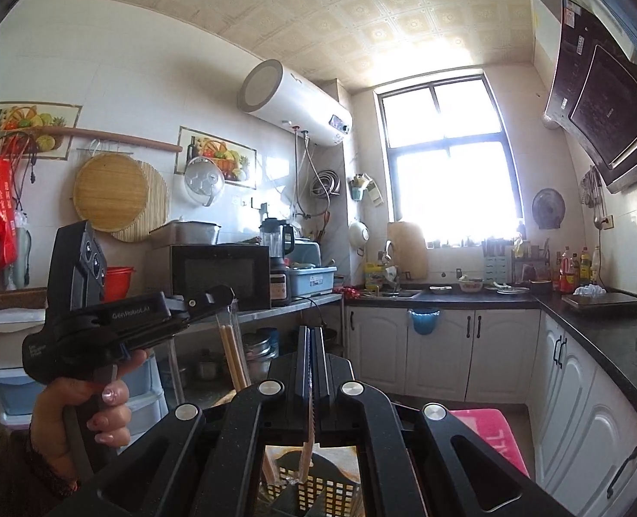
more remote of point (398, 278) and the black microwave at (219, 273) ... point (398, 278)
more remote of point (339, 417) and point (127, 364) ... point (127, 364)
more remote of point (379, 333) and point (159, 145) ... point (379, 333)
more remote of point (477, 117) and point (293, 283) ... point (477, 117)
